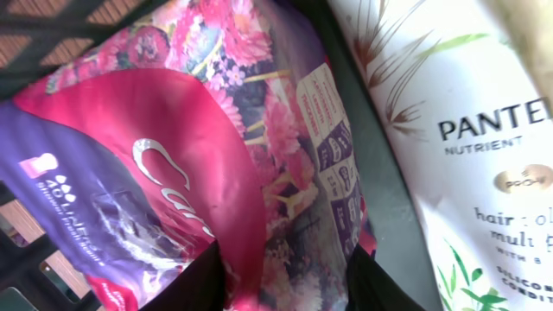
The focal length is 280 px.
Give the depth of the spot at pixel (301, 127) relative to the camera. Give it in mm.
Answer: Its depth is about 66 millimeters.
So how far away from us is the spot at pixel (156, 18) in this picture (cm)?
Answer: 6.6 centimeters from the camera.
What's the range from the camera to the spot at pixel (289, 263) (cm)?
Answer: Depth: 7.0 centimeters.
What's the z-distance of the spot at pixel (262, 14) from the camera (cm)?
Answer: The camera is 6.1 centimeters from the spot at pixel (262, 14).
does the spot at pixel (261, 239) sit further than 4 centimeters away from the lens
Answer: yep
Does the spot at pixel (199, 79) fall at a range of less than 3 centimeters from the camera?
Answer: nope
